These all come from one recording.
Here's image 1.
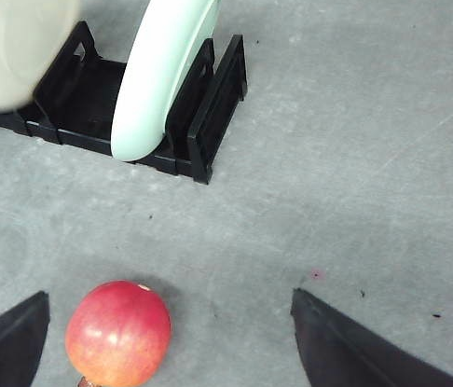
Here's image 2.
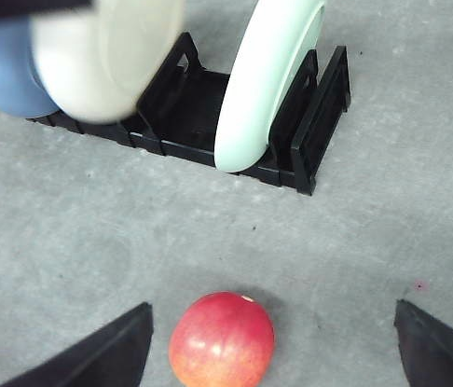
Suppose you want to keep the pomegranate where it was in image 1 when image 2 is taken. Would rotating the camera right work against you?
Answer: No.
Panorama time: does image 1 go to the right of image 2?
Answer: Yes.
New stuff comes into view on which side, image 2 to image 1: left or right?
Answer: Right.
